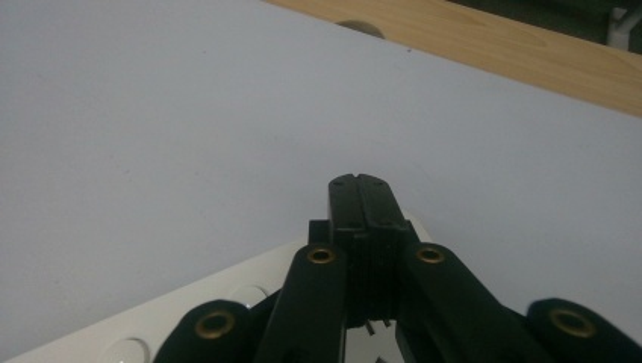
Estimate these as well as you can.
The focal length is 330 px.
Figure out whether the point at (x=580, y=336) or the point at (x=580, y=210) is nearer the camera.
The point at (x=580, y=336) is nearer.
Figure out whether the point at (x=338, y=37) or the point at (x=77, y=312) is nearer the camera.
Closer: the point at (x=77, y=312)
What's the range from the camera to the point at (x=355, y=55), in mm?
Maybe 221 mm.
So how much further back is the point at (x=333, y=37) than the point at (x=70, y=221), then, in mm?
68 mm.
